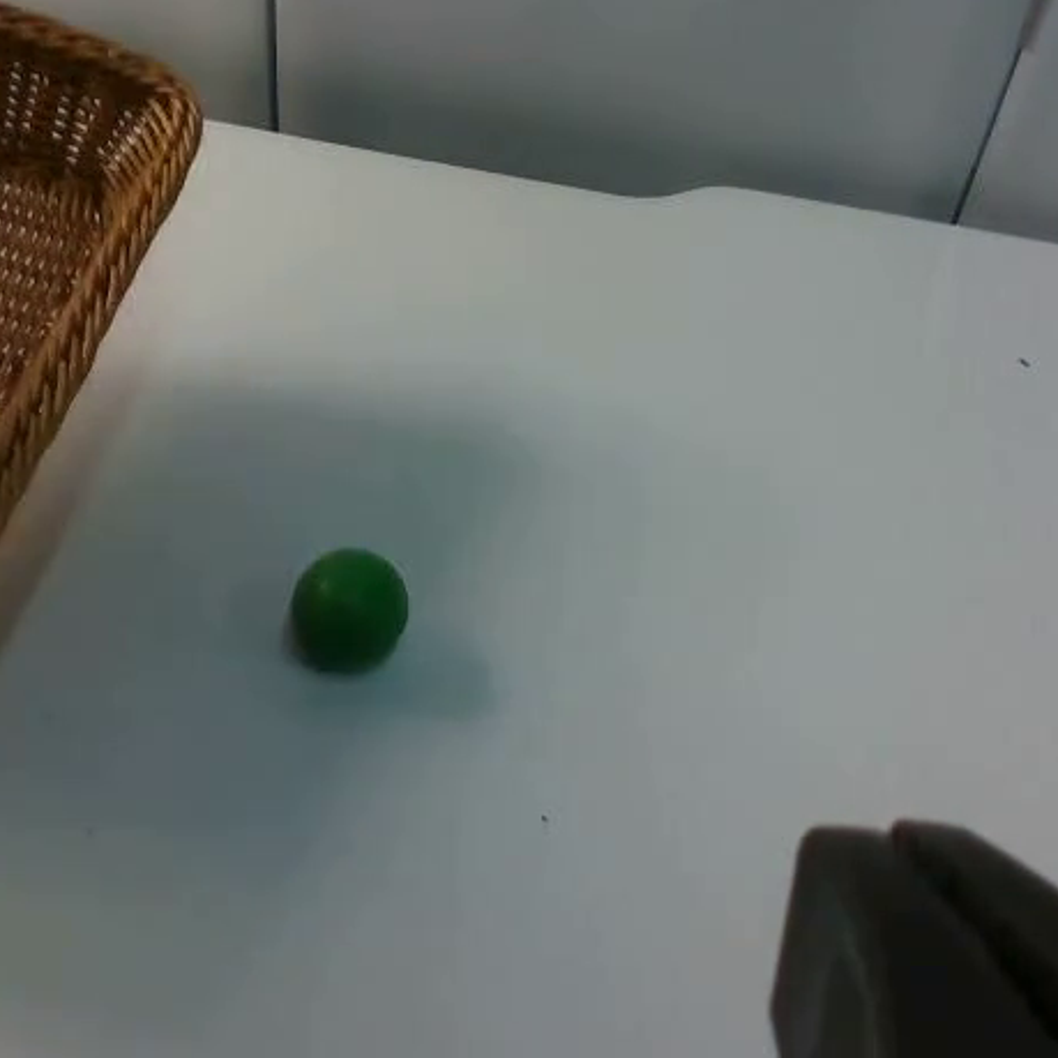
**Question:** I need the width of the green ball near x=349, y=602. [centimetres]
**Answer:** Just about 4.3 cm.

